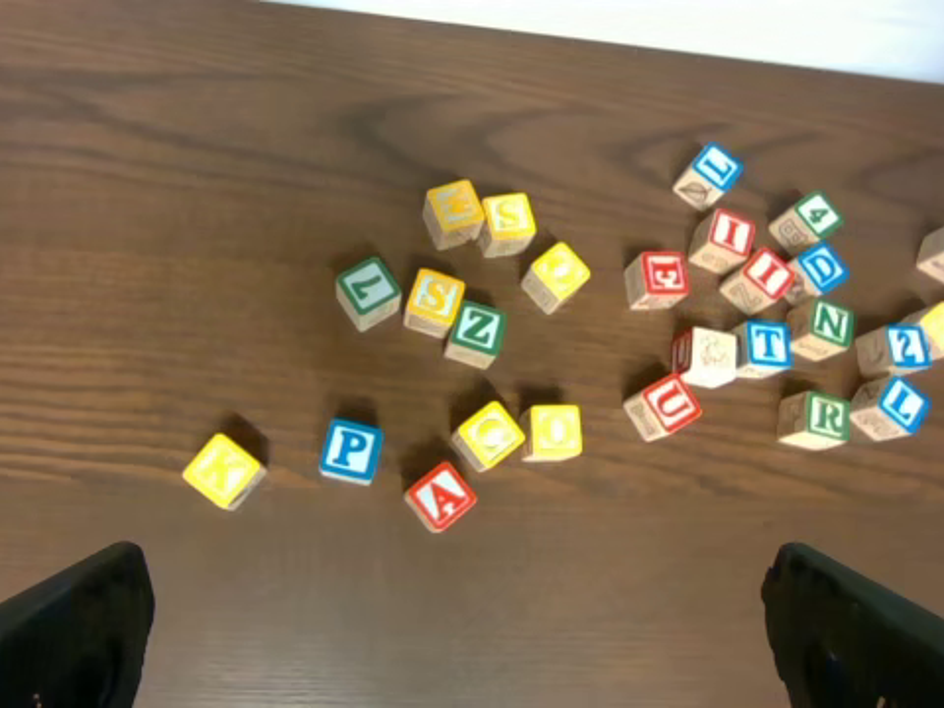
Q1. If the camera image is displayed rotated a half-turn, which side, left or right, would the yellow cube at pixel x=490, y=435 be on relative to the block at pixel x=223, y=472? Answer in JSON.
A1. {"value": "left"}

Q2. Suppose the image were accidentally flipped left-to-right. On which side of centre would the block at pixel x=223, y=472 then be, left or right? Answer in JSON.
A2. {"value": "right"}

